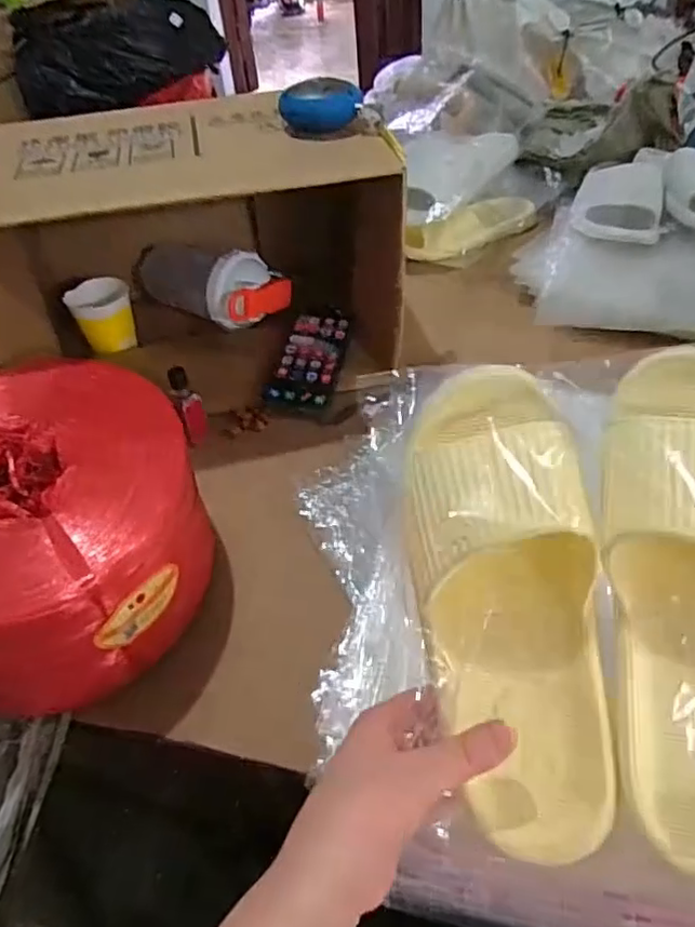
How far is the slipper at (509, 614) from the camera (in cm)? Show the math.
Opposite edges: (471, 368), (556, 867)
Real span parallel to the image plane ≈ 27.2 cm
Span in pixels = √((556 - 471)² + (867 - 368)²) = 506 px
Focal length ≈ 650 px
Depth = focal length · real span / span in pixels = 650 · 27.2 / 506 = 34.9 cm
